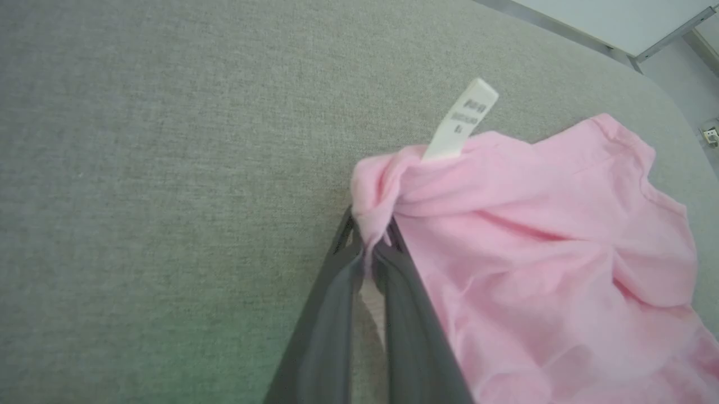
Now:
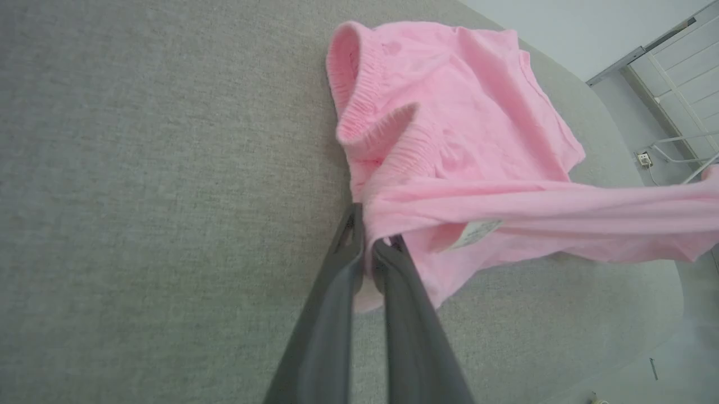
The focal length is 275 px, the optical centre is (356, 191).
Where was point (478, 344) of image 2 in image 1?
out of view
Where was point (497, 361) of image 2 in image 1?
out of view
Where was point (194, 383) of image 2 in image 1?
out of view
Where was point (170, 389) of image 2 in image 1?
out of view
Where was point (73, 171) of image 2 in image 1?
out of view
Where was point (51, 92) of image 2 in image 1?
out of view
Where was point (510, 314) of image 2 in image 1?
out of view
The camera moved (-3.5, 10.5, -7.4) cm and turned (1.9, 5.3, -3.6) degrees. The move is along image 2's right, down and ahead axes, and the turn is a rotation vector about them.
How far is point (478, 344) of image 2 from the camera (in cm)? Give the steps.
In image 1: out of view, so can't triangulate
Depth by eye ≈ 18.4 cm
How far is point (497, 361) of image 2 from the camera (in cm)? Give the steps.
In image 1: out of view, so can't triangulate
Depth by eye ≈ 18.9 cm
